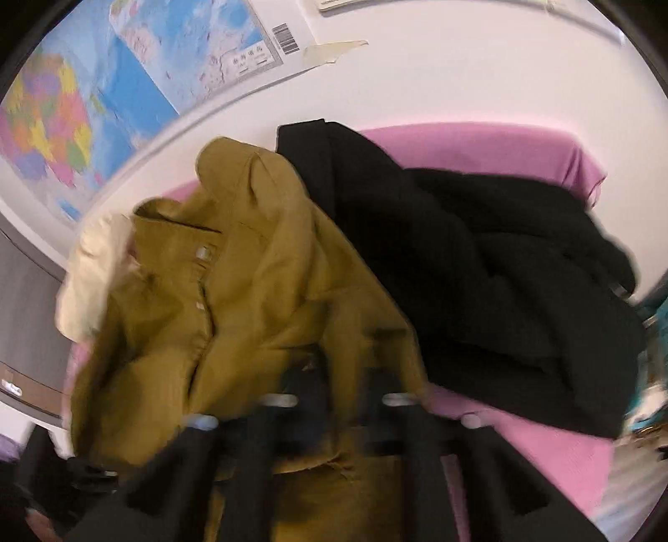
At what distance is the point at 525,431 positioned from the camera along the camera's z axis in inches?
4.20

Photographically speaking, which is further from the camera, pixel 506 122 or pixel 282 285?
pixel 506 122

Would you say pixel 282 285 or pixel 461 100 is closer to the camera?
pixel 282 285

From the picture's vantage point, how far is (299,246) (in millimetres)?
121

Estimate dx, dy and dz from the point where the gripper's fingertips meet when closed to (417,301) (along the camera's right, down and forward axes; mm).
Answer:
(43, -29, 5)

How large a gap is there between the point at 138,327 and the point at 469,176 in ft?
1.169

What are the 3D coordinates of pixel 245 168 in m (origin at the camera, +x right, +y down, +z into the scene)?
(-0.060, -0.080, 0.157)

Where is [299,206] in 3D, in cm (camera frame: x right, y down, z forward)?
(-1.8, -4.1, 12.8)

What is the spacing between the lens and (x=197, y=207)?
0.205m

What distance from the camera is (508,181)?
0.164 metres

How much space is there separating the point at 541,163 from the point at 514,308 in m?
0.155

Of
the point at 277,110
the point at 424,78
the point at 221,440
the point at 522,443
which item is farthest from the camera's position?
the point at 277,110

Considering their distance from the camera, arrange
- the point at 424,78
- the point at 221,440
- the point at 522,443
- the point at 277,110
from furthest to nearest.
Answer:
the point at 277,110, the point at 424,78, the point at 522,443, the point at 221,440

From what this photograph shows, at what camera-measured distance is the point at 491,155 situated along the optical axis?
0.169m

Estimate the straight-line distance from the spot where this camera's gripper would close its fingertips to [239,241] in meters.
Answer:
0.101

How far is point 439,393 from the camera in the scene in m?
0.135

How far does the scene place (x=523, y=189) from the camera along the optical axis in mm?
156

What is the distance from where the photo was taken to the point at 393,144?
190 mm

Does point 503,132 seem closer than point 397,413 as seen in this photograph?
No

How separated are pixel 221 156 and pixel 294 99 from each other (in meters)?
0.082

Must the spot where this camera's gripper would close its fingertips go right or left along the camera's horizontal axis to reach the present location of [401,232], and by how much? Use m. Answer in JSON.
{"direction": "right", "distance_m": 0.035}

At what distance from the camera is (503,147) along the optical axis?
0.523 ft

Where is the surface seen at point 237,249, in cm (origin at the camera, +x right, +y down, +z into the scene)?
(-6.6, -2.6, 16.8)

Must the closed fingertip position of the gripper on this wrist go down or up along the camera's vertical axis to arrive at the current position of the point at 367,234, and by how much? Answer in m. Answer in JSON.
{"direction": "up", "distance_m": 0.068}

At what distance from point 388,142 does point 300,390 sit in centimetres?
19.6

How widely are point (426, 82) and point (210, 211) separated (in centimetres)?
20.9

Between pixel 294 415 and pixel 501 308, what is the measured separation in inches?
4.10
